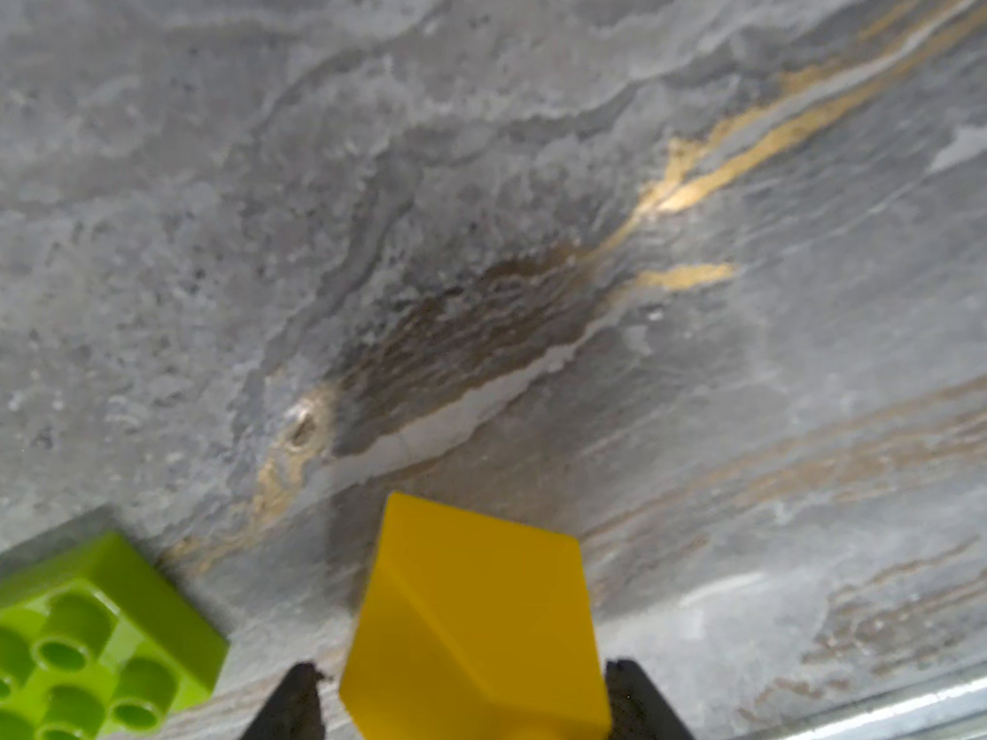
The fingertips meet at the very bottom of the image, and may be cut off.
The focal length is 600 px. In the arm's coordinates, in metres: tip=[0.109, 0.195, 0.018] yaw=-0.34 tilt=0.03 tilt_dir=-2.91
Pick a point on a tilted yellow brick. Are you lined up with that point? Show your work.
Tilted yellow brick: at (474, 650)
Where the gripper would land: (472, 699)
Gap right in the image ≈ 0.001 m
Gap up in the image ≈ 0.022 m
Image right, in the arm's axes = (cos(yaw), sin(yaw)) = (cos(-0.34), sin(-0.34)) = (0.943, -0.333)
Image up, in the arm's axes = (-sin(yaw), cos(yaw)) = (0.333, 0.943)
Move = gap right · image right + gap up · image up = 0.001 · (0.943, -0.333) + 0.022 · (0.333, 0.943) = (0.008, 0.020) m
Goal = tip + move = (0.109, 0.195) + (0.008, 0.020) = (0.117, 0.215) m
Distance to move = √(0.008² + 0.020²) = 0.022 m
Lined up (within 0.02 m)? 0.022 ≥ 0.02, so no
